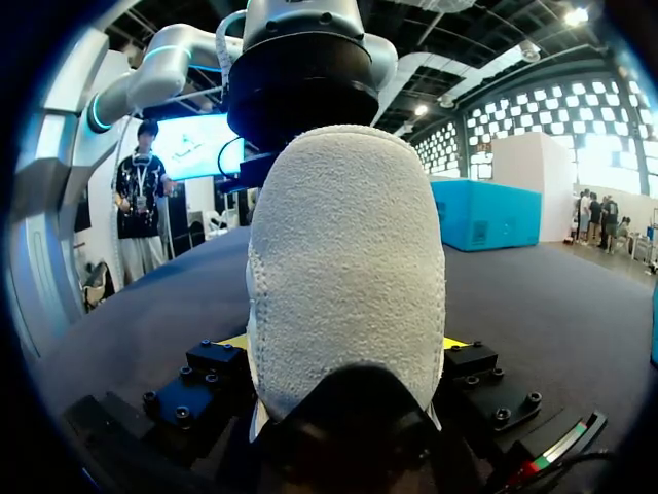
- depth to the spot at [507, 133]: 364.7 cm
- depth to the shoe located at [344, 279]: 5.5 cm
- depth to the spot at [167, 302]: 20.4 cm
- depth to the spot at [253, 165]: 12.1 cm
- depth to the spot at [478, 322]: 16.2 cm
